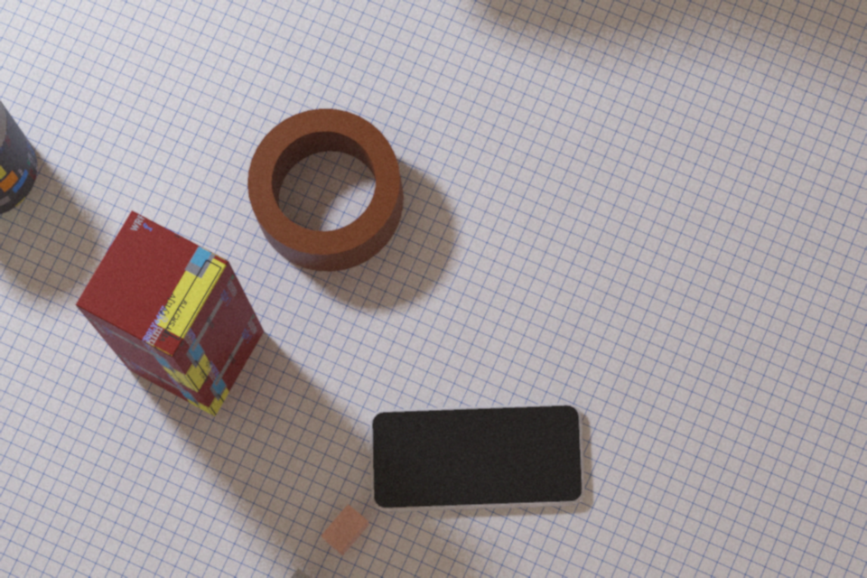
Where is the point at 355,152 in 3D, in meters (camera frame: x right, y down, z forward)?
(-0.058, -0.102, 1.666)

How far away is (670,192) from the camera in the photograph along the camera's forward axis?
166.4 centimetres

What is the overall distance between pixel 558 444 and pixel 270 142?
30.4 cm

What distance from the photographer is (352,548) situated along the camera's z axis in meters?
1.608

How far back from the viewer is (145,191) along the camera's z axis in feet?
5.519

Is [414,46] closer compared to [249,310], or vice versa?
[249,310]

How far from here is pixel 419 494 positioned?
63.30 inches

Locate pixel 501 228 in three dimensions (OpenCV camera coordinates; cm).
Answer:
(5.1, -4.5, 166.3)

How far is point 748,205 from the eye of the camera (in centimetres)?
165.9

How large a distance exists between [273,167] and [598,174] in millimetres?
243

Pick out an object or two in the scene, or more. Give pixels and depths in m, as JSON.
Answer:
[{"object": "block", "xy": [345, 529], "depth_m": 1.594}, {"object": "phone", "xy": [477, 457], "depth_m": 1.613}]

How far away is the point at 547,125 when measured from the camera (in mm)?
1681

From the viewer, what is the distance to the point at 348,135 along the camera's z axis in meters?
1.636

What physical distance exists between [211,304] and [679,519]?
0.381m

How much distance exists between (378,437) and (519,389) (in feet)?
0.356

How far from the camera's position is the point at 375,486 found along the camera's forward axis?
1.611 metres
